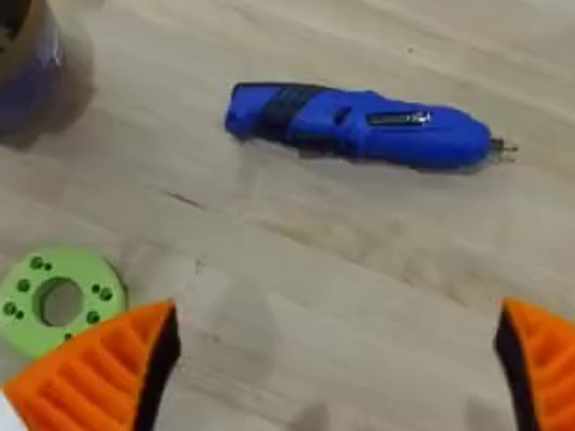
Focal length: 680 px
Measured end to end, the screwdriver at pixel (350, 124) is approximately 22.8 cm.
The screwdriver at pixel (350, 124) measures 5.1 cm across.
